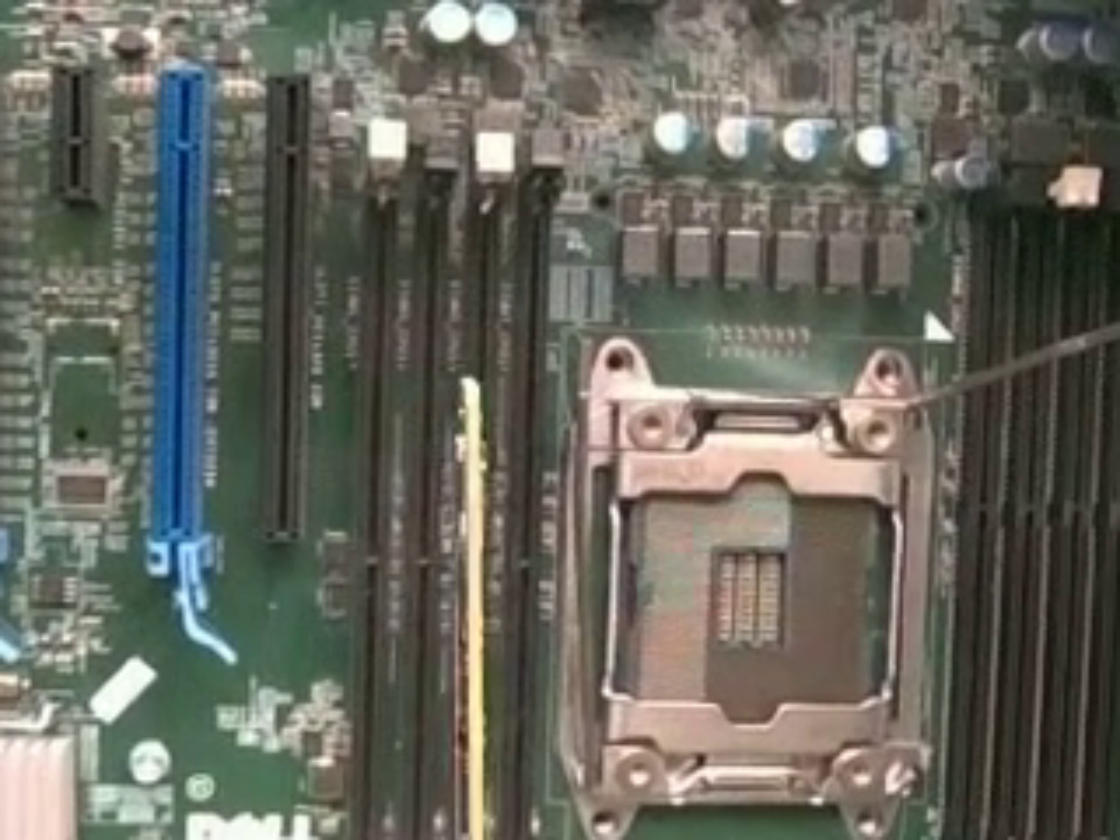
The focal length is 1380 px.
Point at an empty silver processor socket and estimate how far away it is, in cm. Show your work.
Location: (743, 600)
Edges: (743, 804), (747, 395)
Size in pixels = √((747 − 743)² + (804 − 395)²) = 409 px
Real size ≈ 8.3 cm
Distance from the camera = focal length × real size / size in pixels = 1380 × 8.3 / 409 = 28.0 cm
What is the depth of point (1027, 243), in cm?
28.0
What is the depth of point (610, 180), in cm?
27.8
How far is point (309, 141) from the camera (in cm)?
26.4
